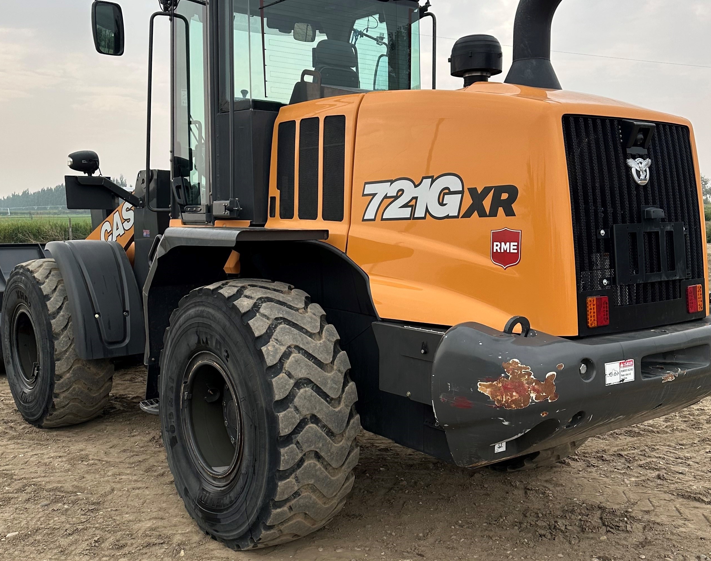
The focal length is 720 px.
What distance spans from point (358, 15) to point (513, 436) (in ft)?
9.22

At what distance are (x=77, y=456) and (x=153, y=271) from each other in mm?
1526

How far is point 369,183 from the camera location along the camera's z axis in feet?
11.6

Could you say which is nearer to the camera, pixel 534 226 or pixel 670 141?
pixel 534 226

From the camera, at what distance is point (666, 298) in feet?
11.2

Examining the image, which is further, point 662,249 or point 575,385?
point 662,249

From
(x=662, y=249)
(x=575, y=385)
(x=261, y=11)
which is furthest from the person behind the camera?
(x=261, y=11)

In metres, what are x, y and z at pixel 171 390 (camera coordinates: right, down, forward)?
(-1.00, 0.59, 3.90)

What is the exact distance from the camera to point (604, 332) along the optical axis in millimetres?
3137

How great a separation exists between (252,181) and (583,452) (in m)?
2.95

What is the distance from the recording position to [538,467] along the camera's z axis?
464 cm

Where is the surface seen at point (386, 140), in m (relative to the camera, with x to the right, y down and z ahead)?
(0.15, -0.68, 3.45)

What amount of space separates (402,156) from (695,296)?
5.25ft

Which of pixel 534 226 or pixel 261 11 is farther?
pixel 261 11

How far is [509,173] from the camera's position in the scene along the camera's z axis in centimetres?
304

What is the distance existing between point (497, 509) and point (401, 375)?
131cm

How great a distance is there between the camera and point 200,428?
12.8ft

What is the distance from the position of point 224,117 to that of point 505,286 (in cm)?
204

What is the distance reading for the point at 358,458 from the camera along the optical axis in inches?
129

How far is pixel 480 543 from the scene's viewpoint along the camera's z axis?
3644 millimetres

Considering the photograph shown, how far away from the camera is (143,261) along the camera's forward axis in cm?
535

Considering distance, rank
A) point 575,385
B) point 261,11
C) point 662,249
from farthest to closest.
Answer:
1. point 261,11
2. point 662,249
3. point 575,385

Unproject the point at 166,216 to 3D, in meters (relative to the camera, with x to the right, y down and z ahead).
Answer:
(-1.35, -0.45, 5.09)
